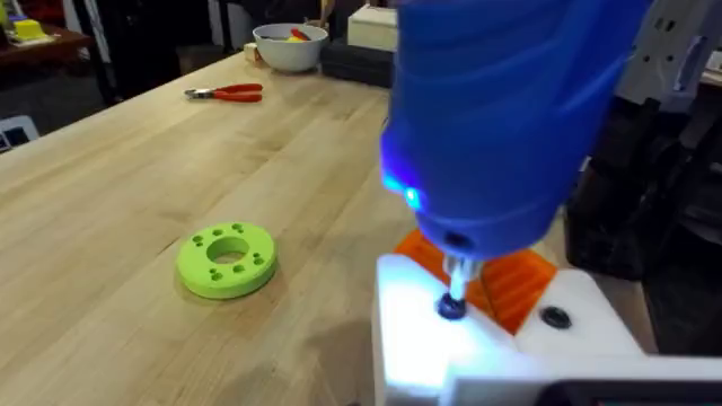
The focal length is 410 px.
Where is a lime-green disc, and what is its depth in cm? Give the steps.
Location: (219, 280)
Endpoints: (177, 260), (274, 260)
Size in the image = 274 − 177 = 97 px
Real size ≈ 8.6 cm
Distance from the camera = focal length × real size / size in the image = 410 × 8.6 / 97 = 36.4 cm
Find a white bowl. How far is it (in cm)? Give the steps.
Location: (291, 56)
Endpoints: (257, 47), (320, 47)
Size in the image = 320 − 257 = 63 px
Real size ≈ 12.4 cm
Distance from the camera = focal length × real size / size in the image = 410 × 12.4 / 63 = 80.7 cm
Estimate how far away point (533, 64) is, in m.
0.084
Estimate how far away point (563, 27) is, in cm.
8.2
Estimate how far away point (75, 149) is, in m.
0.556
